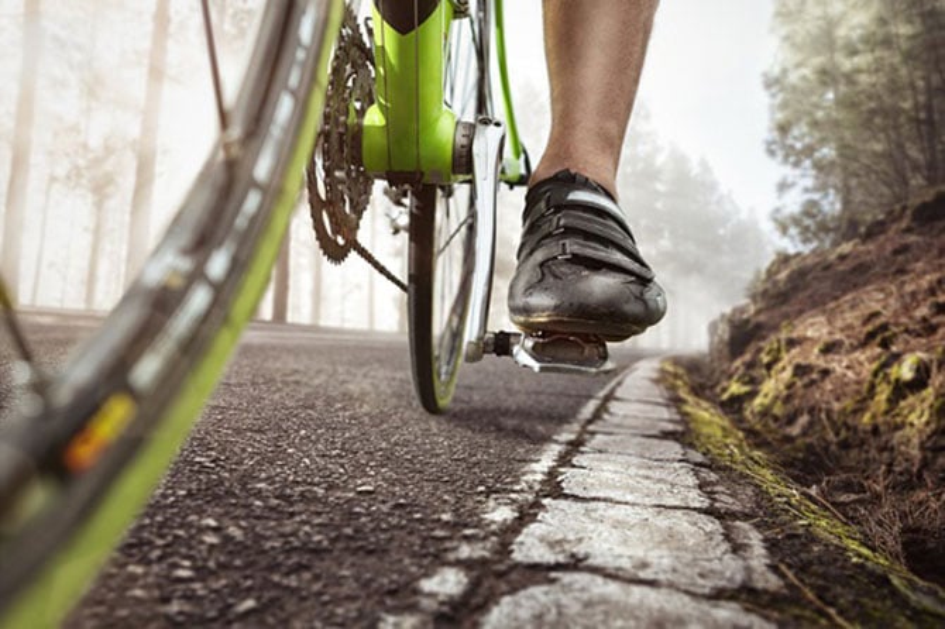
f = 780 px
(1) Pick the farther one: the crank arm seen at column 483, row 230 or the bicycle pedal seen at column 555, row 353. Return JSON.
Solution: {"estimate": "crank arm"}
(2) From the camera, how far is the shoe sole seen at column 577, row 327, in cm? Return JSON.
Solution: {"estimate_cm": 54}
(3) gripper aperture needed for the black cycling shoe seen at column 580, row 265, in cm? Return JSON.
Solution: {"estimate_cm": 10}
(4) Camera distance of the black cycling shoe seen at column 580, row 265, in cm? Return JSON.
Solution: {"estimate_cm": 54}
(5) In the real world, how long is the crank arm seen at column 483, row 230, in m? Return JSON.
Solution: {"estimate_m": 0.20}
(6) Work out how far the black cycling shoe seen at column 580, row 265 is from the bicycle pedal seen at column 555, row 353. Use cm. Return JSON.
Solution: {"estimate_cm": 7}
